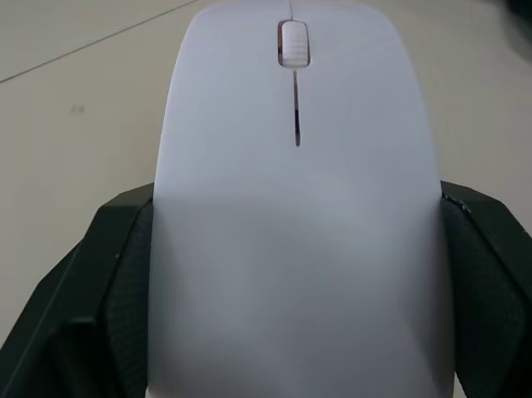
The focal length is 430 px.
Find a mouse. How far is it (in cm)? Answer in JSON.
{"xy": [300, 299], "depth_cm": 7.3}
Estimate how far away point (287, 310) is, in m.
0.07
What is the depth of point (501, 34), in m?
0.22
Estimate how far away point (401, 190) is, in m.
0.08
